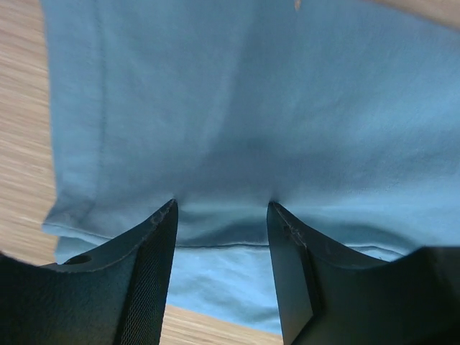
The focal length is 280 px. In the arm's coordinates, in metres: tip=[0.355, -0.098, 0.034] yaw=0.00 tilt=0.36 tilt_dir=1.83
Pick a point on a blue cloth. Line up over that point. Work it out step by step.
Blue cloth: pixel (223, 107)
Spot straight below the gripper: (226, 193)
Error right in the image ≈ -0.002 m
Error up in the image ≈ 0.049 m
Image right, in the arm's axes = (cos(yaw), sin(yaw)) = (cos(0.00), sin(0.00)) = (1.000, 0.000)
Image up, in the arm's axes = (-sin(yaw), cos(yaw)) = (0.000, 1.000)
Move = error right × image right + error up × image up = -0.002 × (1.000, 0.000) + 0.049 × (0.000, 1.000) = (-0.002, 0.049) m
Target = tip + move = (0.355, -0.098) + (-0.002, 0.049) = (0.353, -0.049) m
Distance to move = √((-0.002)² + 0.049²) = 0.049 m
Lined up before the move (within 0.02 m)? 0.049 ≥ 0.02, so no
